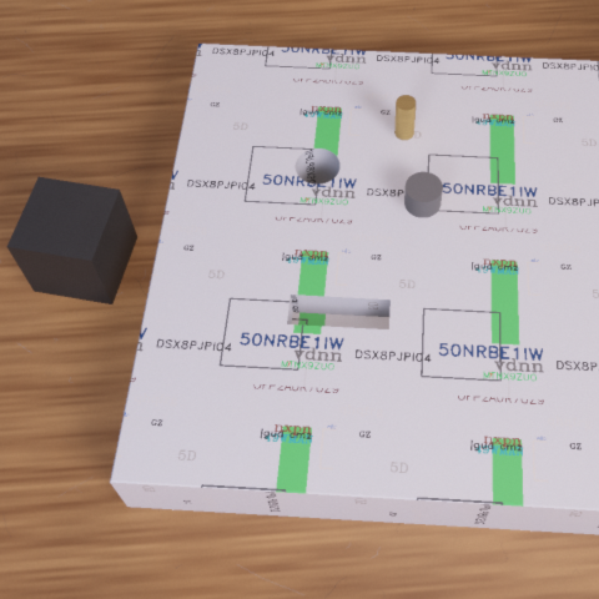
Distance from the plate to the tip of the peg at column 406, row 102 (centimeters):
2
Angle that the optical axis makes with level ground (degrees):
60
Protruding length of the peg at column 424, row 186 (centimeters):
1
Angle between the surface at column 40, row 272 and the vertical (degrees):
0
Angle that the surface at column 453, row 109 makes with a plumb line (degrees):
90
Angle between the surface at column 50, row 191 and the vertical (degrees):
90
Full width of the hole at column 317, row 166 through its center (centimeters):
2
